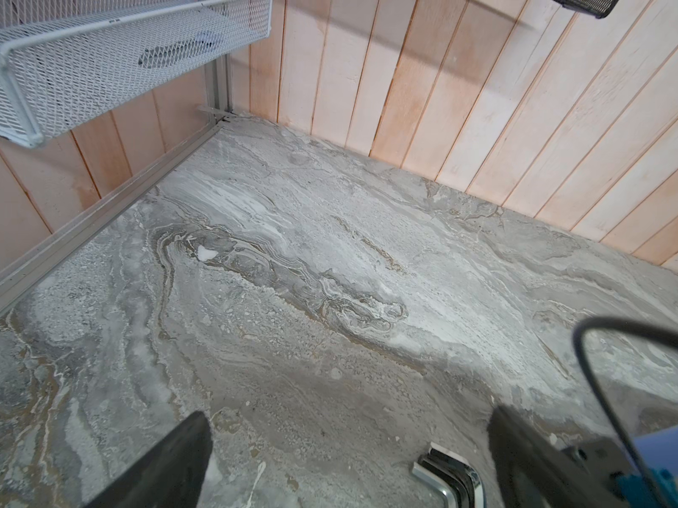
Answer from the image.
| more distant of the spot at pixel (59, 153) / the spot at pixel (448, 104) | spot at pixel (448, 104) |
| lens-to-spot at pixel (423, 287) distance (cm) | 35 |
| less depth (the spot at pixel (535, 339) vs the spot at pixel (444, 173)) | spot at pixel (535, 339) |
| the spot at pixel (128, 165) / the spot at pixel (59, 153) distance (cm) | 9 |
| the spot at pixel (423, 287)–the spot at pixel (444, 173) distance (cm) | 29 |
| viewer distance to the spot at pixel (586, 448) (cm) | 12 |
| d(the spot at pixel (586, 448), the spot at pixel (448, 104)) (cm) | 48 |
